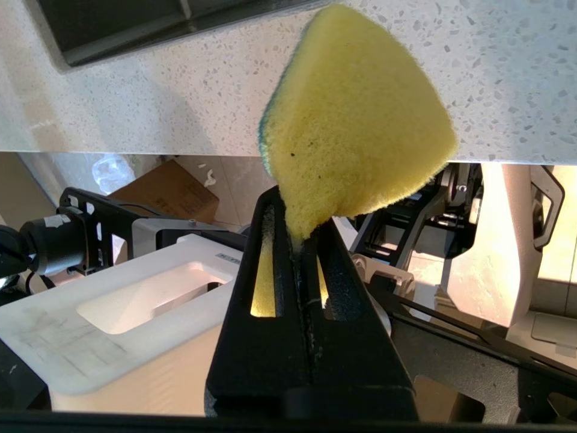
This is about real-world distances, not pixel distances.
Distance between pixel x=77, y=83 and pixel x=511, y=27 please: Approximately 408 millimetres.
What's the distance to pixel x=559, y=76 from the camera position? Approximately 187 millimetres.
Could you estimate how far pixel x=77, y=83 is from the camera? Approximately 409 millimetres.
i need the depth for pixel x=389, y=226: Approximately 979 millimetres.
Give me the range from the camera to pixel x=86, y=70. Approximately 389 millimetres.
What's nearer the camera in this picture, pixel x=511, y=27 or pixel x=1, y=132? Pixel x=511, y=27.
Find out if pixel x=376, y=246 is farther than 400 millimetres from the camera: Yes.
